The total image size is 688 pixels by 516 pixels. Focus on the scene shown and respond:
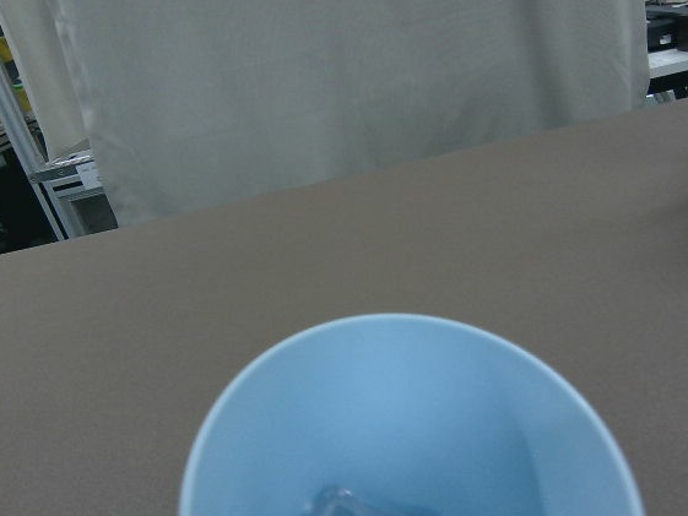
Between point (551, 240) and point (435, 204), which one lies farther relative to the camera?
point (435, 204)

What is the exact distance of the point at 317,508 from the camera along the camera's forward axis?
0.513 feet

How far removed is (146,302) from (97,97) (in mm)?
795

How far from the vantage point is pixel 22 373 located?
336 millimetres

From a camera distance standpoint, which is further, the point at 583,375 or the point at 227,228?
the point at 227,228

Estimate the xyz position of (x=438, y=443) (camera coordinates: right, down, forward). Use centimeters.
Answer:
(2.5, 5.0, 15.2)

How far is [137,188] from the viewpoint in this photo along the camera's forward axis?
3.633ft

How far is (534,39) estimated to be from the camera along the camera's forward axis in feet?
3.315

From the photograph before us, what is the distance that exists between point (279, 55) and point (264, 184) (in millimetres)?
235

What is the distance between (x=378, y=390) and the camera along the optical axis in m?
0.150

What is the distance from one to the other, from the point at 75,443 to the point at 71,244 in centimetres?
32.6

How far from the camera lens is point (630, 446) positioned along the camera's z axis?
7.46 inches

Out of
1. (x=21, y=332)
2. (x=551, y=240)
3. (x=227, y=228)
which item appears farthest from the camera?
(x=227, y=228)

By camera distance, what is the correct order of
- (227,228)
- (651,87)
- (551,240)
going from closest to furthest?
1. (551,240)
2. (227,228)
3. (651,87)

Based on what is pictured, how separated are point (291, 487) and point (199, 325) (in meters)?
0.206

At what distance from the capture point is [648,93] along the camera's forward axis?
1127mm

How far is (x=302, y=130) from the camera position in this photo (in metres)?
1.070

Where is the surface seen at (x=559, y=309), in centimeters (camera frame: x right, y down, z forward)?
(10.2, 2.4, 27.0)

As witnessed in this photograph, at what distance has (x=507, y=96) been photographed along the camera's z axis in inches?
41.45

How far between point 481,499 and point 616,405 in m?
0.088

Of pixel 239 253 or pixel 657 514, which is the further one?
pixel 239 253

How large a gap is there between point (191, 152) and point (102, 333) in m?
0.774

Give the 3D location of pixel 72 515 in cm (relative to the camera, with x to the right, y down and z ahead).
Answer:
(-10.6, 10.1, 22.1)
